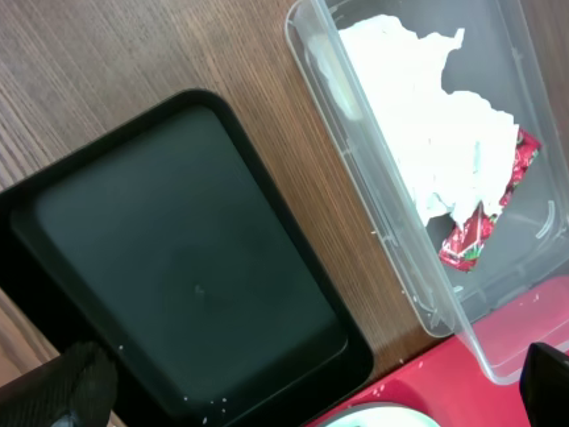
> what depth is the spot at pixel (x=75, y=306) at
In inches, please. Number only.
13.4
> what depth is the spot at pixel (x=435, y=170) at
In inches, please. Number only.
13.2
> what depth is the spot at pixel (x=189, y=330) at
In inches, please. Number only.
14.2
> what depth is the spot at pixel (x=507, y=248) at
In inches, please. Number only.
15.5
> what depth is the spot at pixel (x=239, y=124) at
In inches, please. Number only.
13.0
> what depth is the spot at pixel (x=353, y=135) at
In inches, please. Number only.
13.0
